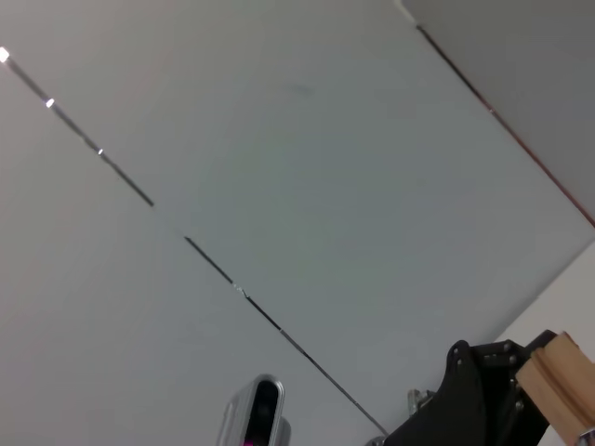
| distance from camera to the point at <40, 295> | 69.9 cm. |
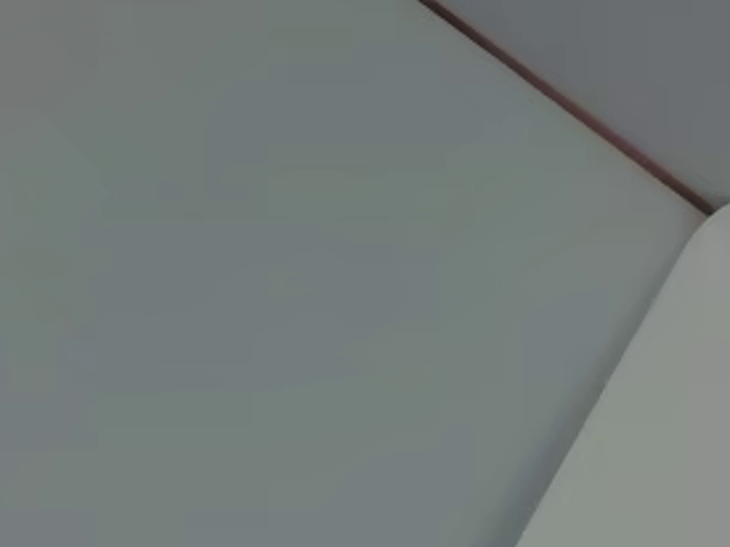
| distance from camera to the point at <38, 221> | 67.1 cm. |
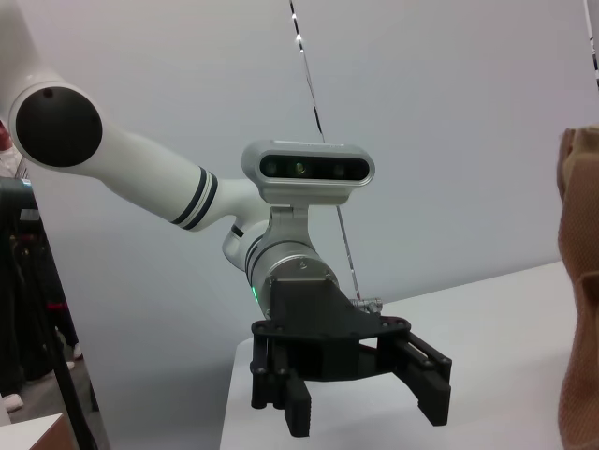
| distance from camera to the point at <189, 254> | 82.0 cm. |
